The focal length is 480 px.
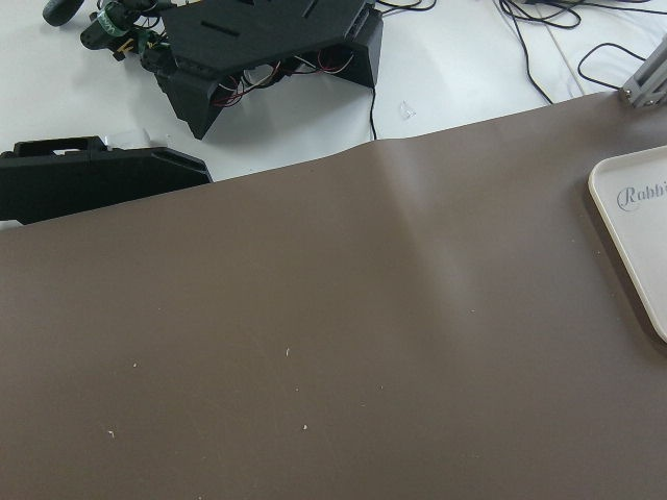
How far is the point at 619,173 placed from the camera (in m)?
0.55

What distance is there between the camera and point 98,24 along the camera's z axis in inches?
25.18

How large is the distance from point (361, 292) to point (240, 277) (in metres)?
0.13

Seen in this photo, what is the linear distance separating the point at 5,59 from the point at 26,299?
446mm

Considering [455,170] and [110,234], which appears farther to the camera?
[455,170]

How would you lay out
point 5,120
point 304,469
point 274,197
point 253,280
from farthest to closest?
point 5,120 → point 274,197 → point 253,280 → point 304,469

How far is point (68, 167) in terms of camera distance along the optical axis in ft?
1.63

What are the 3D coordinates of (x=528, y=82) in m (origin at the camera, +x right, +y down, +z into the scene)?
(0.291, -0.255, 0.725)

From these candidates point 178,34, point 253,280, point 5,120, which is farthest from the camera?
point 5,120

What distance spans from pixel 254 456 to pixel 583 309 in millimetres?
355

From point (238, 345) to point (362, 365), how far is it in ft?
0.40

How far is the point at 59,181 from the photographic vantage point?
51.9cm

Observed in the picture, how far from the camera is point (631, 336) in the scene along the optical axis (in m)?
0.49

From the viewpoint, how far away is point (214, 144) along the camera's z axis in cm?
67.5

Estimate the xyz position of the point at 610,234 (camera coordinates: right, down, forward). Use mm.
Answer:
(296, -19, 519)

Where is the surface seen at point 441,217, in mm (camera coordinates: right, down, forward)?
(117, -39, 529)

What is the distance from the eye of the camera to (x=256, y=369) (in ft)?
1.54

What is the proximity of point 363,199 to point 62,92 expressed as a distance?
490 millimetres

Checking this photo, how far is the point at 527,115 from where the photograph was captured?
0.58 m

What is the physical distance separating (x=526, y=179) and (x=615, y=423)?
265 millimetres

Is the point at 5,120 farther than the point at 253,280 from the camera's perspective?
Yes

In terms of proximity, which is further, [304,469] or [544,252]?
[544,252]

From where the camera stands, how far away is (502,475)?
440 mm
